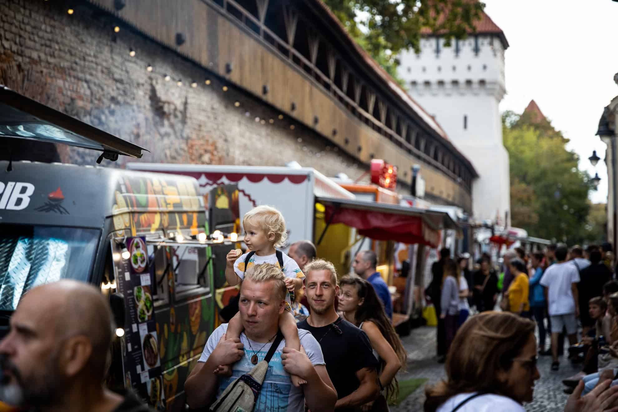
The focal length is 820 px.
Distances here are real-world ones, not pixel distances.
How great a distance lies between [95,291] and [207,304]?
273 inches

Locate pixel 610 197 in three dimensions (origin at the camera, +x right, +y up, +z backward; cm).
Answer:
(1173, 32, -3198)

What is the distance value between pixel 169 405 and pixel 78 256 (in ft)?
5.90

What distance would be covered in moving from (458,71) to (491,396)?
233ft

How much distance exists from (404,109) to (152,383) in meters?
34.2

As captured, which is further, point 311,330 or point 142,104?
point 142,104

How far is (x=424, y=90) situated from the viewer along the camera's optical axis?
73062mm

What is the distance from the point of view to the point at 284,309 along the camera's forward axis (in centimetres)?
418

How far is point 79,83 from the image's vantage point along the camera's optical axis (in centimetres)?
1241

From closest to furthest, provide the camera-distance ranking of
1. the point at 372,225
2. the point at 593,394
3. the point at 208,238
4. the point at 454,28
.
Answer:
1. the point at 593,394
2. the point at 208,238
3. the point at 372,225
4. the point at 454,28

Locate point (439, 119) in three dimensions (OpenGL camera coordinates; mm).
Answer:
(11645, 7712, -73375)

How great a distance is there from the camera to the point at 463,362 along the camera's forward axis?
9.55 ft

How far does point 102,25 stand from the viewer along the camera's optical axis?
1317 centimetres

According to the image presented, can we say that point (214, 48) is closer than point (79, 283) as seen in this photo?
No

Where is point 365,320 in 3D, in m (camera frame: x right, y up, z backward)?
(0.41, -0.84, -6.02)

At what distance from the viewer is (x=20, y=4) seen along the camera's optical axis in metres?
10.9

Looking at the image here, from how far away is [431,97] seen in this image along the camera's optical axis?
241 ft

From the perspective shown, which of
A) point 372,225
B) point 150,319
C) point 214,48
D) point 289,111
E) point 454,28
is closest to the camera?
point 150,319

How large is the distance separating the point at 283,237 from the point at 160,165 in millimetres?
6817

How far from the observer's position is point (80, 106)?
40.8 feet

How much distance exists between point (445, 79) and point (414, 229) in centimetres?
6041

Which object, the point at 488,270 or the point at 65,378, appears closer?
the point at 65,378

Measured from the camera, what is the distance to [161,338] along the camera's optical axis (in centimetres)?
727
